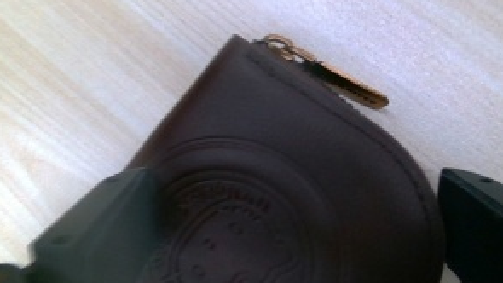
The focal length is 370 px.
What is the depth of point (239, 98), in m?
0.10
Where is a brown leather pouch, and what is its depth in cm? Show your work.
Position in the image: (289, 280)
Endpoints: (164, 200), (442, 243)
Size in the image = √((442 - 164)² + (243 - 200)²) = 281 px
Real size ≈ 7.2 cm
Distance = focal length · real size / size in the image = 370 · 7.2 / 281 = 9.5 cm
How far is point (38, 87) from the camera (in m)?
0.13
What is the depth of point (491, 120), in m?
0.11
